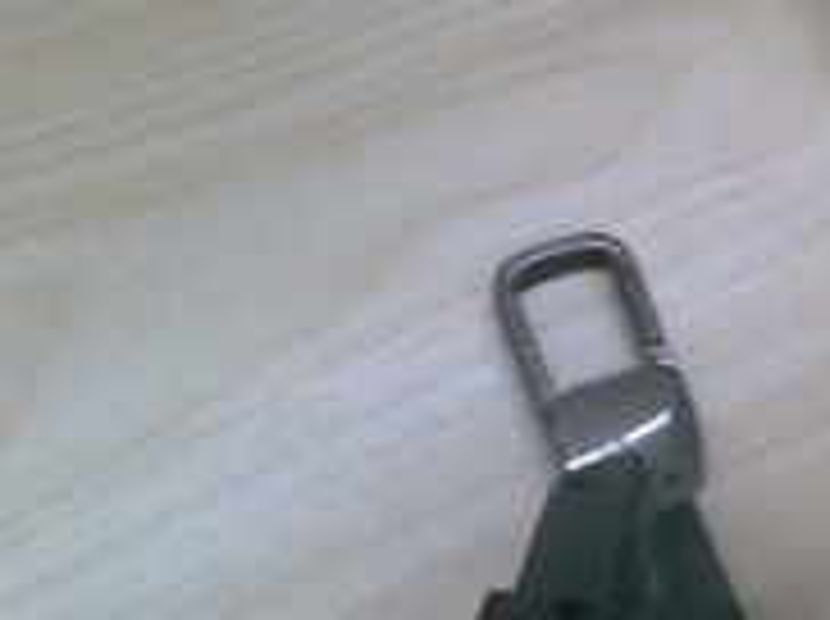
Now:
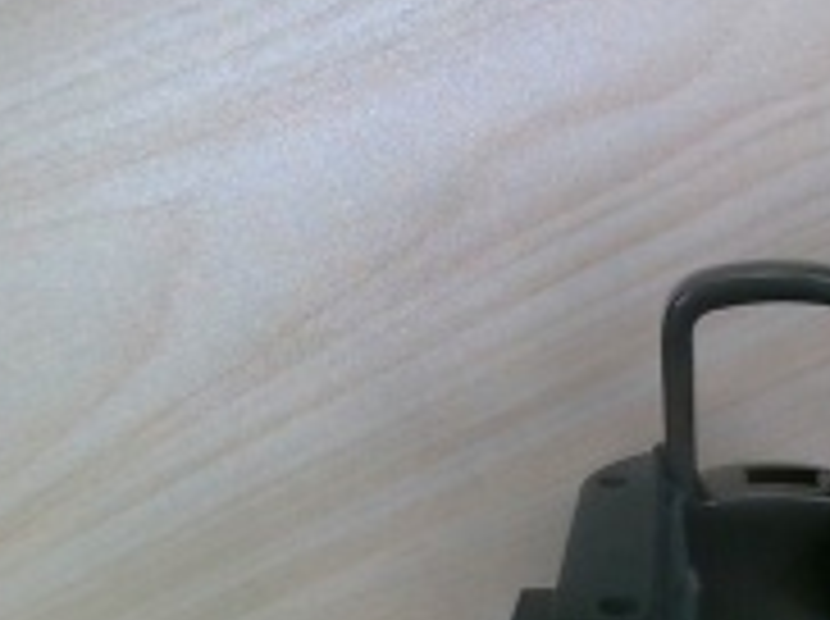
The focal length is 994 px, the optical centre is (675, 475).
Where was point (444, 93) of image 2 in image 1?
[361, 175]
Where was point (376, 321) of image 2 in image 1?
[277, 409]
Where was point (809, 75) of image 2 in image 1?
[730, 158]
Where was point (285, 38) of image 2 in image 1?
[195, 124]
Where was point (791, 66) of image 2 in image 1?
[712, 149]
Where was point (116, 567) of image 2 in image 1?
out of view
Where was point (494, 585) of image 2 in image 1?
out of view
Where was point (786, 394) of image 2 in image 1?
[745, 479]
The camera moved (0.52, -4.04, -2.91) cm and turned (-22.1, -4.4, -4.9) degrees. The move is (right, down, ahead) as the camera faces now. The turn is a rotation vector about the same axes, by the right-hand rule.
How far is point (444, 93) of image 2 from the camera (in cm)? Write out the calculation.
Same point in image 1: (361, 175)
Lens distortion: small
Corrected for the turn = (361, 175) rotated by (22.1, 4.4, 4.9) degrees = (432, -343)
Disparity in y = -343 - 93 = -436 px
Pixels from centre = -343 - 475 = -818 px
Depth = (focal length * move down - pixels from centre * move ahead) / disparity = (994 * (-4.04) - (-818) * (-2.91)) / (-436) = (-4015.76 - 2380.38) / (-436) = -6396.14 / (-436) = 14.7 cm
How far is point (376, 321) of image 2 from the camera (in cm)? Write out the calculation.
Same point in image 1: (277, 409)
Lens distortion: small
Corrected for the turn = (277, 409) rotated by (22.1, 4.4, 4.9) degrees = (349, -35)
Disparity in y = -35 - 321 = -356 px
Pixels from centre = -35 - 475 = -510 px
Depth = (focal length * move down - pixels from centre * move ahead) / disparity = (994 * (-4.04) - (-510) * (-2.91)) / (-356) = (-4015.76 - 1484.1) / (-356) = -5499.86 / (-356) = 15.4 cm
